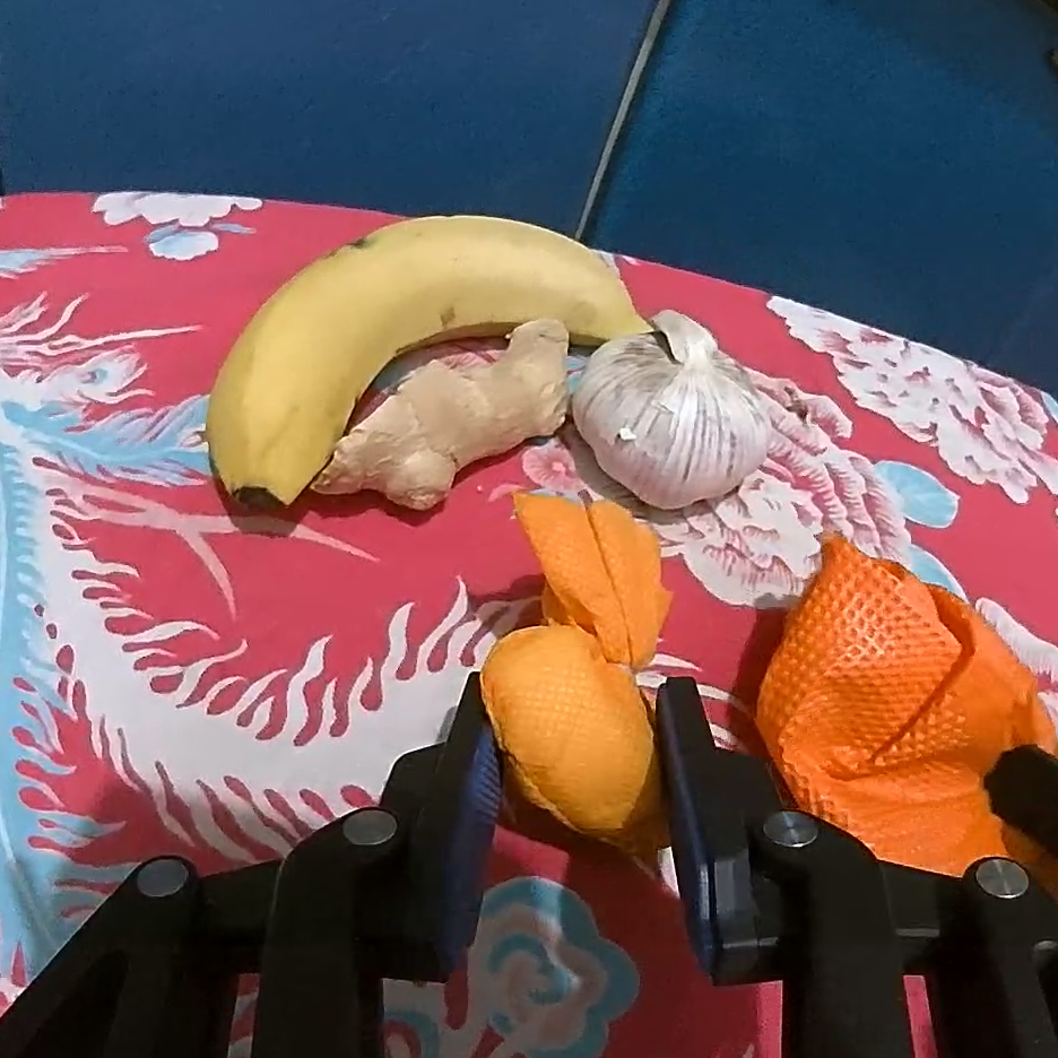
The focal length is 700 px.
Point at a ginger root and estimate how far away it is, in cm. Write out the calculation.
Position in the image: (443, 417)
Endpoints: (416, 371), (472, 461)
Size in pixels = sqrt((472 - 416)^2 + (461 - 371)^2) = 106 px
Real size: about 2.6 cm
Distance from the camera = focal length * real size / size in pixels = 700 * 2.6 / 106 = 17.2 cm
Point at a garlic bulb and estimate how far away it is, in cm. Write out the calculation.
Position in the image: (669, 412)
Endpoints: (624, 338), (720, 497)
Size in pixels = sqrt((720 - 624)^2 + (497 - 338)^2) = 186 px
Real size: about 5.0 cm
Distance from the camera = focal length * real size / size in pixels = 700 * 5.0 / 186 = 18.8 cm
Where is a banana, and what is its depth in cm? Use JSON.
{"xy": [431, 279], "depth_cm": 18.4}
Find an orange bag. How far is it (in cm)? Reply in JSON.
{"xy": [895, 697], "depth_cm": 13.2}
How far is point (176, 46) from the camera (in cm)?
25.3
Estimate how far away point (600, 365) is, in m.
0.184
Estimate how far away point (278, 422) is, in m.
0.140
